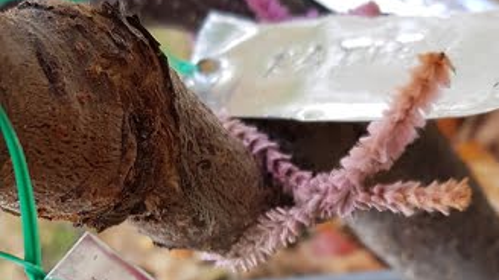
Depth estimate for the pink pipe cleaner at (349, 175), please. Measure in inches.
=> 9.9
